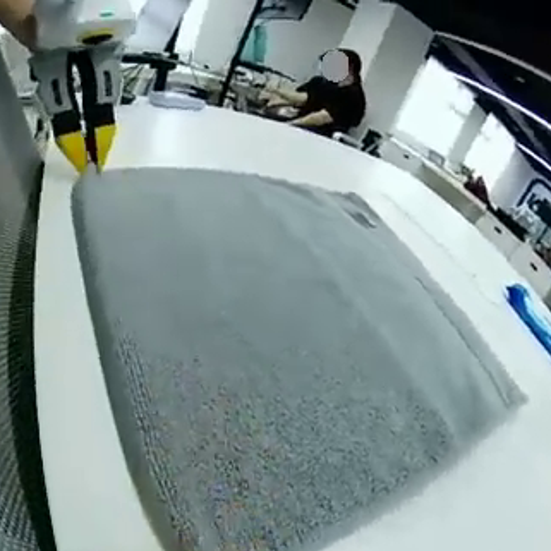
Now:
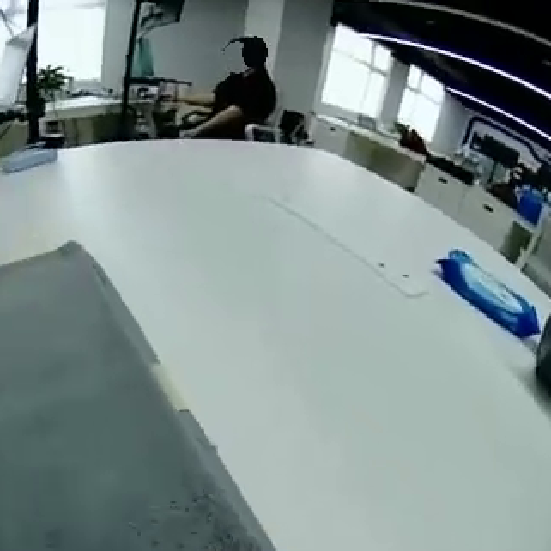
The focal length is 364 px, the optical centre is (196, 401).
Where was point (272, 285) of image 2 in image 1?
[413, 259]
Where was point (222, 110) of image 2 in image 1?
[313, 112]
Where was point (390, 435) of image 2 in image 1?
[494, 371]
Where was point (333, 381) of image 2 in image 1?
[462, 329]
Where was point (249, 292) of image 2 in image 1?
[403, 257]
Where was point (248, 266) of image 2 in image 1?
[395, 241]
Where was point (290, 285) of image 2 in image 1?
[424, 264]
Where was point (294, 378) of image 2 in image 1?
[442, 317]
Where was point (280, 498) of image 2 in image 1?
[453, 377]
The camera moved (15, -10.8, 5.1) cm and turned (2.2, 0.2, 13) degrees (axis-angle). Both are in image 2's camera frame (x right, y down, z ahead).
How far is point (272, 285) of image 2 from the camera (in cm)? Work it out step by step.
Same point in image 1: (413, 259)
Lens distortion: too large to triangulate
Estimated depth ≈ 31.8 cm
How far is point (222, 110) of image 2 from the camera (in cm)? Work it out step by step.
Same point in image 1: (313, 112)
Lens distortion: too large to triangulate
Estimated depth ≈ 168.8 cm
